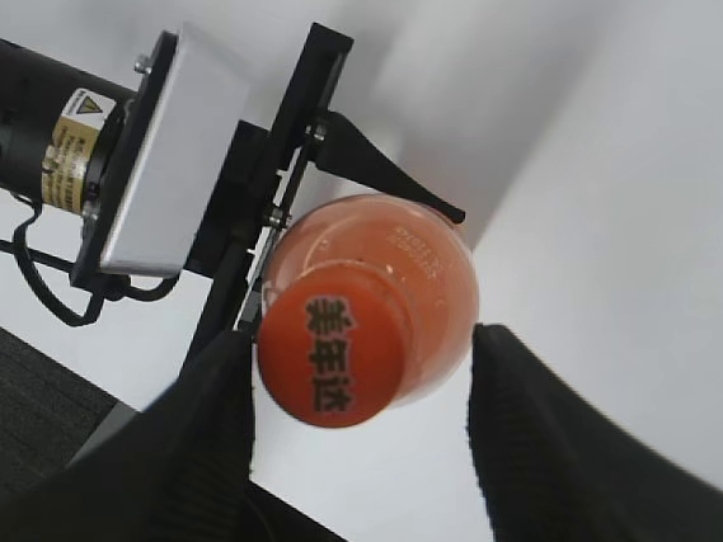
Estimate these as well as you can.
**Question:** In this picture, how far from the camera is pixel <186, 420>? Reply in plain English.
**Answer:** Maybe 86 millimetres.

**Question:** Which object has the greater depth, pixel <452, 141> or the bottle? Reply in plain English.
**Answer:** Pixel <452, 141>, it's more distant.

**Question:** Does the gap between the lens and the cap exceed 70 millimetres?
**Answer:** yes

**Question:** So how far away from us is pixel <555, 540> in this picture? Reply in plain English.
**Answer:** Maybe 77 millimetres.

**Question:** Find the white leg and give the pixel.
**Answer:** I don't see any white leg in this image.

